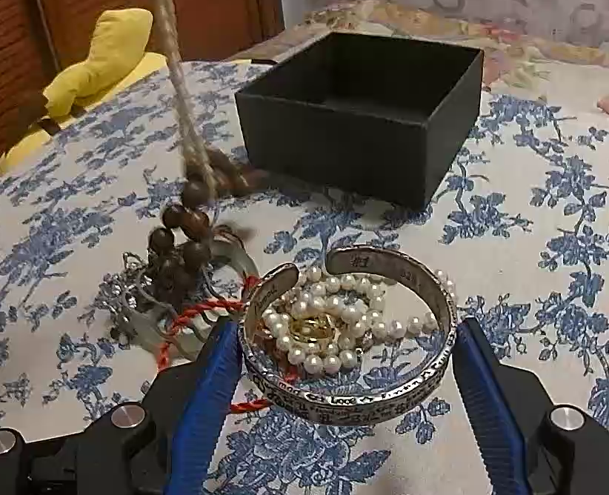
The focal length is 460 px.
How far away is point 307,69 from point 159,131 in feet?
0.474

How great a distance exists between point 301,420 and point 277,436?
0.012 metres

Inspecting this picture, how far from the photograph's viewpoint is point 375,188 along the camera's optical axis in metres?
0.262

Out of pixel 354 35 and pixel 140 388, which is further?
pixel 354 35

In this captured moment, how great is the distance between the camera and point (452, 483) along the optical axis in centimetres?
14.5

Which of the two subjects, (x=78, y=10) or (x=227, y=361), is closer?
(x=227, y=361)

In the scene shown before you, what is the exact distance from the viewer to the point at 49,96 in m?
0.586

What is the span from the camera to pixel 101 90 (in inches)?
26.53

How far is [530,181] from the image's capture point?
26.0 cm

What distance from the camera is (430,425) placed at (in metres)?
0.165

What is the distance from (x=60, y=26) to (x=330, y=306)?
91.8cm

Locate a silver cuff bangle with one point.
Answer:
(350,399)

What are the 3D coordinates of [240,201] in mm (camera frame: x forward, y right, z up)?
(286, -41, 28)

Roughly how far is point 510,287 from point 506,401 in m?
0.139

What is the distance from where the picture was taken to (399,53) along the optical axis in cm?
31.9

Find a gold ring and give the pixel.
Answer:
[313,325]

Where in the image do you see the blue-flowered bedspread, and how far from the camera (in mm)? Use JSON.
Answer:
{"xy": [608, 307], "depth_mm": 184}

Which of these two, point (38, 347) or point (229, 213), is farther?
point (229, 213)

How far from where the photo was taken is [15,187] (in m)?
0.354

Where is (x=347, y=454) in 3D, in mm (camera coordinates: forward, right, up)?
(162, 15, -80)
